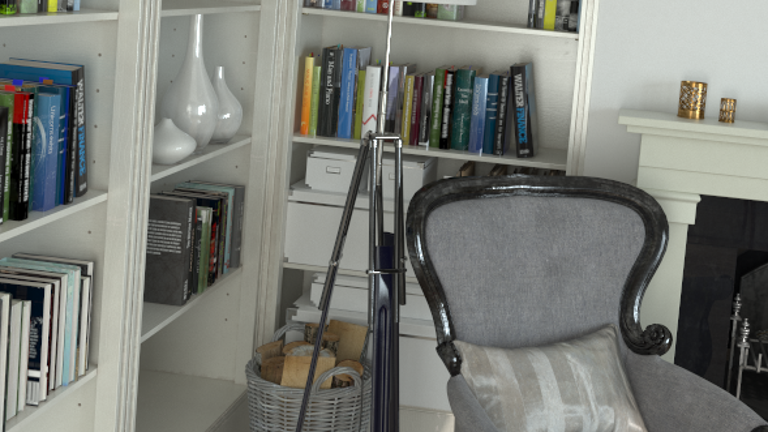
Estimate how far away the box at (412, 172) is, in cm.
380.6
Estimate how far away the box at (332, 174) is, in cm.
382.7
